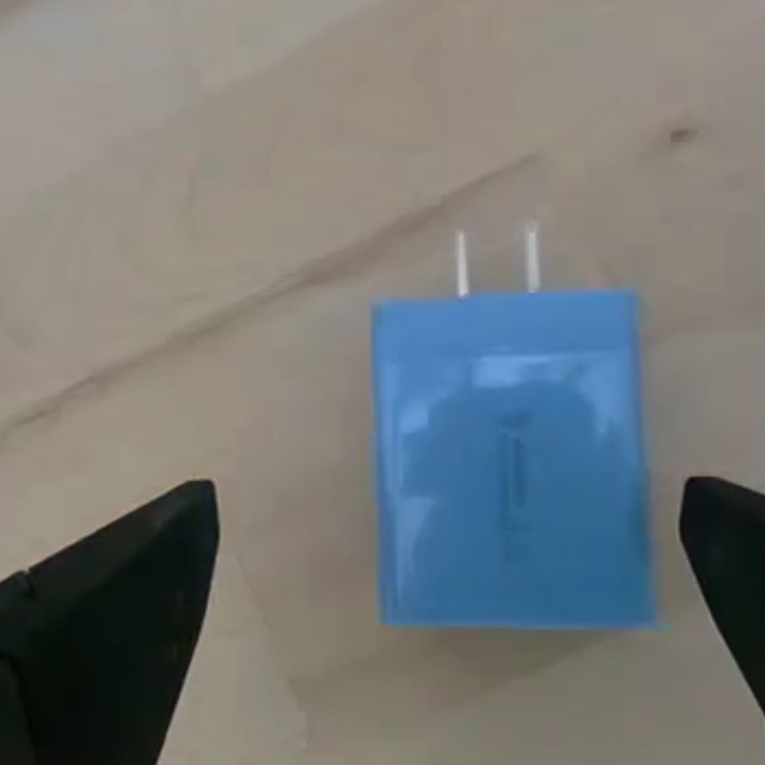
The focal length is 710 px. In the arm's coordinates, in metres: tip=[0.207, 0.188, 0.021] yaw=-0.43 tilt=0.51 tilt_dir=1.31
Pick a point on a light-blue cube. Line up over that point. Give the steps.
Light-blue cube: pixel (508, 464)
Spot straight below the gripper: (447, 501)
Error right in the picture ≈ 0.010 m
Error up in the picture ≈ 0.006 m
Picture right, in the arm's axes = (cos(yaw), sin(yaw)) = (cos(-0.43), sin(-0.43)) = (0.909, -0.417)
Picture up, in the arm's axes = (-sin(yaw), cos(yaw)) = (0.417, 0.909)
Move = error right · picture right + error up · picture up = 0.010 · (0.909, -0.417) + 0.006 · (0.417, 0.909) = (0.012, 0.001) m
Target = tip + move = (0.207, 0.188) + (0.012, 0.001) = (0.219, 0.189) m
Length of the move = √(0.012² + 0.001²) = 0.012 m
Already lined up (within 0.02 m)? 0.012 < 0.02, so yes
